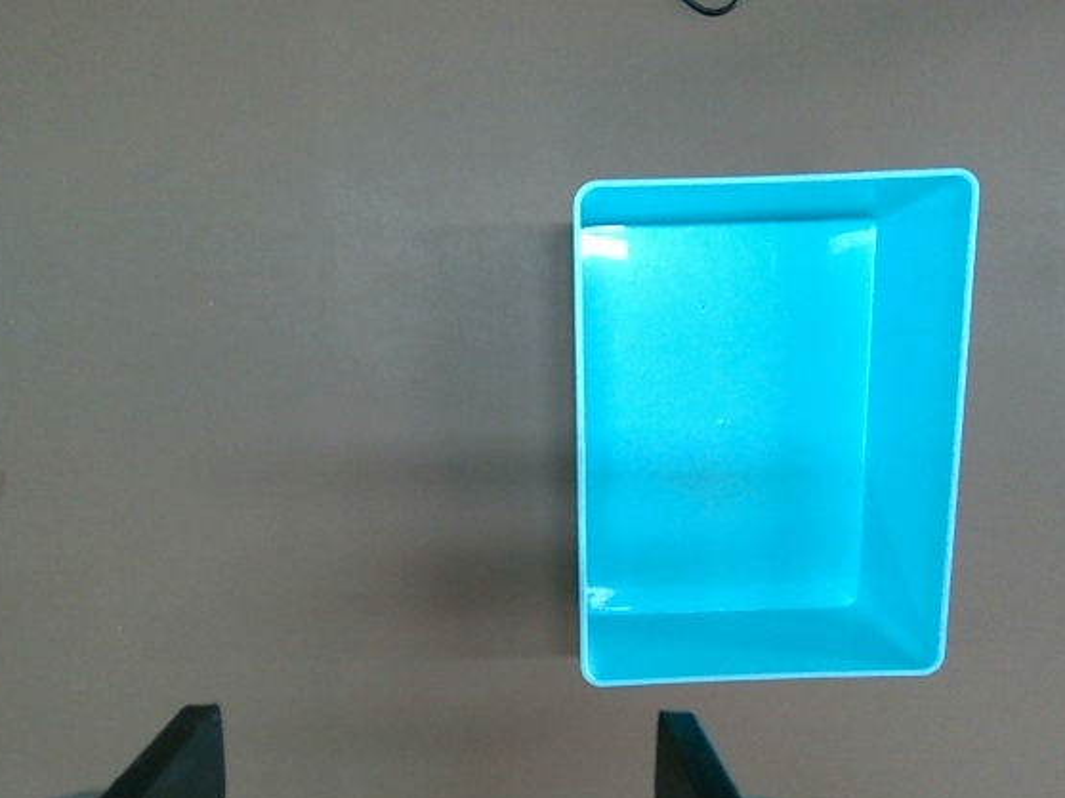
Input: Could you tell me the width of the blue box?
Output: 9.8 in
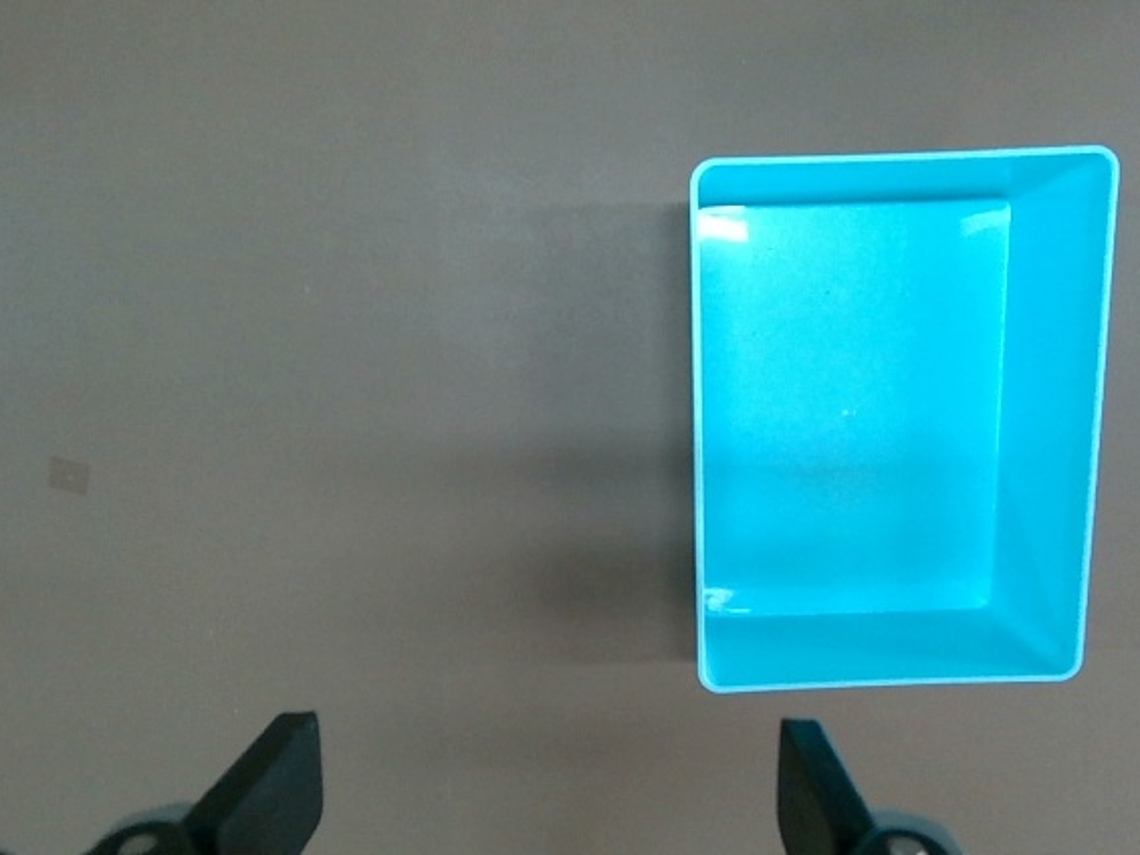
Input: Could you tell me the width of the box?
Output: 9.8 in
